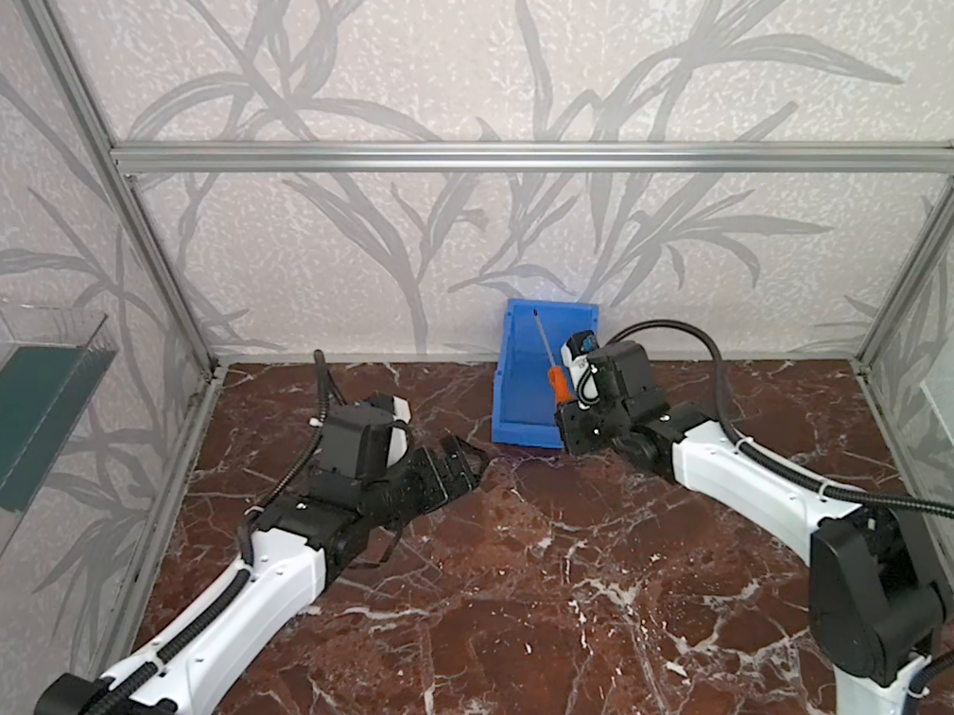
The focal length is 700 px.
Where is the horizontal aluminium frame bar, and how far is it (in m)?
(126, 157), 0.955 m
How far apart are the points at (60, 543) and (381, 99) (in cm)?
71.0
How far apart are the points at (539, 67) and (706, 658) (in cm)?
79.1
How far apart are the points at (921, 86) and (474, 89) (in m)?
0.586
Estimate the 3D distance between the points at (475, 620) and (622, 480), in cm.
31.8
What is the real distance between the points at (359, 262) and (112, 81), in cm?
39.6
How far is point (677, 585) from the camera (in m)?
0.963
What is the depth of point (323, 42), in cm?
87.0
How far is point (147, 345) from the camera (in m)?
1.101
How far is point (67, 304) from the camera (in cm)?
90.8
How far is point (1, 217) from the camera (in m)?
0.786
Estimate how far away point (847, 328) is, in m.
1.241
